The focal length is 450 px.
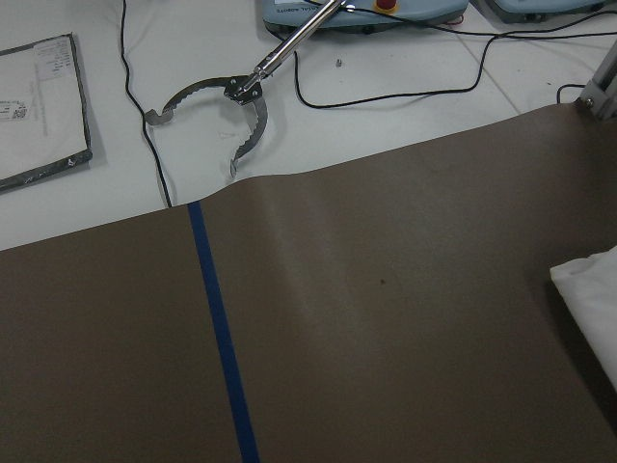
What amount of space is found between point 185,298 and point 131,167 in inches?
10.57

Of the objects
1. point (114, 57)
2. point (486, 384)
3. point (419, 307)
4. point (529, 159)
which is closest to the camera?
point (486, 384)

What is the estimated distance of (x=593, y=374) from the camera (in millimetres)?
293

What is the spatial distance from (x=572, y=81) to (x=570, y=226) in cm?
34.5

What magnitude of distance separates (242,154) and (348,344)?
0.291 m

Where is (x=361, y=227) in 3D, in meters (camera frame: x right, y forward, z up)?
(0.041, 0.356, 0.006)

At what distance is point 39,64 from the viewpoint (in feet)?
2.055

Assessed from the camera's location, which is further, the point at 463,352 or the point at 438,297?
the point at 438,297

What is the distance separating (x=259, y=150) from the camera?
542mm

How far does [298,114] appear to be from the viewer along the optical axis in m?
0.573

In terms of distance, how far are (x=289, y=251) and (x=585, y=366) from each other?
8.56 inches

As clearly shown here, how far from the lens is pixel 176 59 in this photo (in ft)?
2.078

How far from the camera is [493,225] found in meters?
0.355

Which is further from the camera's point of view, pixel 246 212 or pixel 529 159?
pixel 529 159

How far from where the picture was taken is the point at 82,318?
319 mm

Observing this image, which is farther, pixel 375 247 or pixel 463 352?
pixel 375 247

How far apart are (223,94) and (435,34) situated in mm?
321

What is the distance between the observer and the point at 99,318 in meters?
0.319

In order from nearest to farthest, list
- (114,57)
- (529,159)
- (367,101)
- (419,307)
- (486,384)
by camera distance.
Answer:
(486,384)
(419,307)
(529,159)
(367,101)
(114,57)

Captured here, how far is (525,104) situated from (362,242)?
37.3 centimetres

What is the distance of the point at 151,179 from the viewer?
1.710 ft

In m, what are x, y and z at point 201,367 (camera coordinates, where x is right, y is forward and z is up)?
(-0.072, 0.300, -0.090)

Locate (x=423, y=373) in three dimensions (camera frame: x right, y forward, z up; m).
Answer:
(0.076, 0.296, -0.092)
